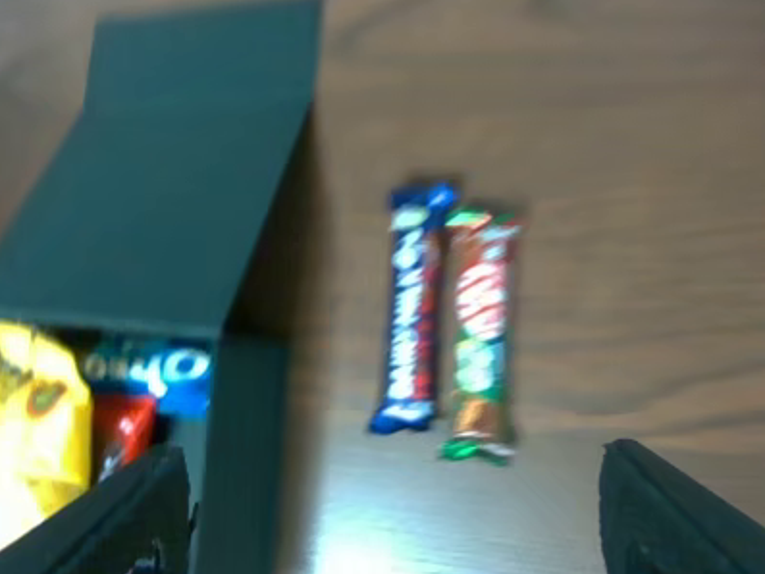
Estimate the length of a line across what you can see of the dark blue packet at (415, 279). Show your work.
Actual size ≈ 14.1 cm
Edge pixels: (401, 428), (424, 186)
Size in the image = sqrt((424 - 401)^2 + (428 - 186)^2) = 243 px
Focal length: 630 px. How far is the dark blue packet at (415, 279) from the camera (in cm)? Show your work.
Depth = focal length * actual size / size in the image = 630 * 14.1 / 243 = 36.6 cm
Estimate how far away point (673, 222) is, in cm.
34.0
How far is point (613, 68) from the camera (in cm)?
36.2
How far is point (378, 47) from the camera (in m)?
0.413
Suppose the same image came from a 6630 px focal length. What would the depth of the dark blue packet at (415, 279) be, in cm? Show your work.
Depth = focal length * actual size / size in the image = 6630 * 14.1 / 243 = 384.7 cm
